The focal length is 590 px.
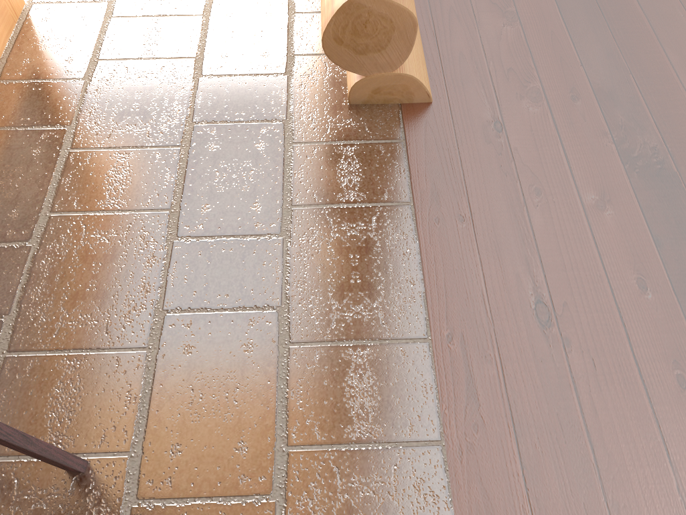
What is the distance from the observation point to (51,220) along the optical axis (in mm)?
1996

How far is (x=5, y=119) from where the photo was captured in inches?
89.7

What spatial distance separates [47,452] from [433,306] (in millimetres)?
1095

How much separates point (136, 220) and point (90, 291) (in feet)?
0.95

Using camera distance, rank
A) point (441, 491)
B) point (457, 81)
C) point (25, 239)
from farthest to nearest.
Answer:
point (457, 81)
point (25, 239)
point (441, 491)

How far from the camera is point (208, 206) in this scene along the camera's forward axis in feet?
6.65

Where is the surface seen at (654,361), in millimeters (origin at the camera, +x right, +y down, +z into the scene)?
(893, 296, 1700)

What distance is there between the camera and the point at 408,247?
193 centimetres

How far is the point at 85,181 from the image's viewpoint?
2095mm

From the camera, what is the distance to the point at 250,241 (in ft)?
6.38

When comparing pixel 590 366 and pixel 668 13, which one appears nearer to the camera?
pixel 590 366

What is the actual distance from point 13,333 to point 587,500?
1654 mm

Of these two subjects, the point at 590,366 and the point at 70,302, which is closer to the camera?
the point at 590,366

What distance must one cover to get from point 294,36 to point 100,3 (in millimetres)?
930

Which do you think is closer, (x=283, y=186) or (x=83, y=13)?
(x=283, y=186)

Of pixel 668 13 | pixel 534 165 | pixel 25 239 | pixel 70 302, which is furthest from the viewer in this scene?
pixel 668 13

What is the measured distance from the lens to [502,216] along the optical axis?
6.56ft

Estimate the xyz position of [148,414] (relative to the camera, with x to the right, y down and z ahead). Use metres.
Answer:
(-0.53, 0.43, 1.62)

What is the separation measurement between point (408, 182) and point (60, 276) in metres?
1.18

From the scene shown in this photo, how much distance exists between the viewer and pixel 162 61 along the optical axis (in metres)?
2.47

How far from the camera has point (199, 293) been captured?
72.2 inches

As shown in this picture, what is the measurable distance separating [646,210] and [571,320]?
54 cm

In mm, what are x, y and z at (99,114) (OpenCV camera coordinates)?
(-938, -551, 2289)
